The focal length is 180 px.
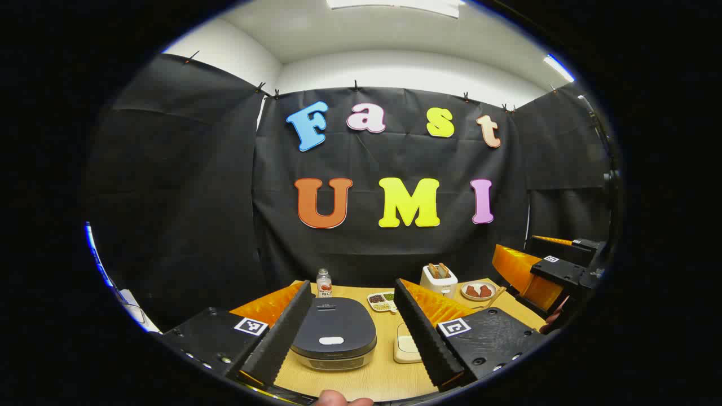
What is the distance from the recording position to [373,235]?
90.2 cm

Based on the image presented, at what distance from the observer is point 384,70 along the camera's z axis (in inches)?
37.09

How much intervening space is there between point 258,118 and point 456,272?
1607 mm

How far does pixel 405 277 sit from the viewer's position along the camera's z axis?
2.881ft

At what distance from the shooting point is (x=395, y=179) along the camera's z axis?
2.983 feet

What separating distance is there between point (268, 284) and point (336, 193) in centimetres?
77.4

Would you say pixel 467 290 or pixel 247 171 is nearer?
pixel 467 290

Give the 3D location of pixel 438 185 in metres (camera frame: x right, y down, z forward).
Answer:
(0.415, -0.116, 0.897)

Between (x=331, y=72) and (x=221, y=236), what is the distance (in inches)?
53.57

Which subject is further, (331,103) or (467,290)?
(331,103)

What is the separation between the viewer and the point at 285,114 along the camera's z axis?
92.4cm

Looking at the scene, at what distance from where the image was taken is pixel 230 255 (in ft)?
2.35

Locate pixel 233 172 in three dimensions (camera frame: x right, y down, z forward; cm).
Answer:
(-66.5, -18.9, 75.1)

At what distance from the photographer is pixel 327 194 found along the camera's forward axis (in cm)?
91.9

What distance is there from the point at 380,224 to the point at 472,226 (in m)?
0.52

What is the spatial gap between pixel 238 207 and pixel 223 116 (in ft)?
1.88

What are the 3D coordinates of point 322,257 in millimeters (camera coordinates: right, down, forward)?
(-204, 317, 893)

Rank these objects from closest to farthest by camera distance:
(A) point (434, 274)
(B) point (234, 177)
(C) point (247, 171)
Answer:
(A) point (434, 274) → (B) point (234, 177) → (C) point (247, 171)

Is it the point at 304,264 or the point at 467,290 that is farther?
the point at 304,264

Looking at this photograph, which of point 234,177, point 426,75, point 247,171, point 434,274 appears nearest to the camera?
point 434,274

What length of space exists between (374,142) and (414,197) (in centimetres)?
40.1

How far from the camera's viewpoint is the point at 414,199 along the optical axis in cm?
90.1

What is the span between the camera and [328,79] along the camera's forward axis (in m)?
0.93
